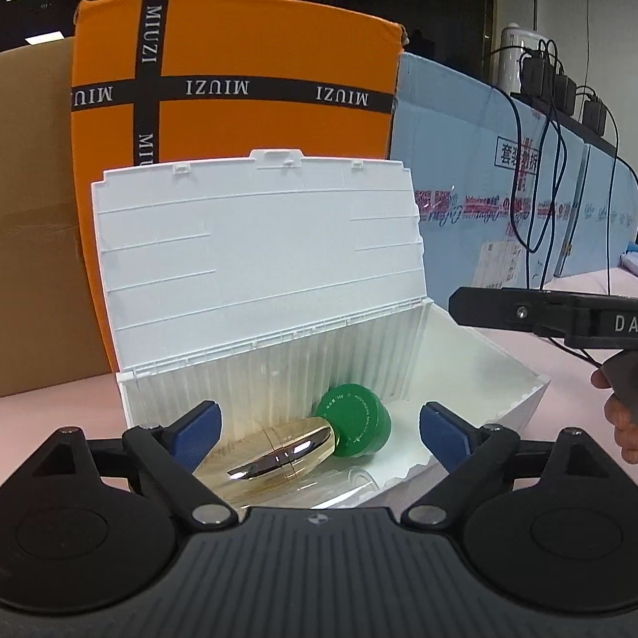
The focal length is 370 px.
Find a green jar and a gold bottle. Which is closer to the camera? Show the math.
Green jar: at (357, 421), depth ≈ 22.5 cm
Gold bottle: at (268, 458), depth ≈ 19.4 cm
Comparison: 19.4 < 22.5
Closer to the camera: gold bottle
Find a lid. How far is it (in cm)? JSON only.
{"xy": [258, 255], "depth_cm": 19.5}
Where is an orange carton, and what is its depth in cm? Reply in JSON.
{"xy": [239, 63], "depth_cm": 16.7}
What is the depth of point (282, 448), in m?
0.198
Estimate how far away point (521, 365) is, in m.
0.198
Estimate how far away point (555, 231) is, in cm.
51.8
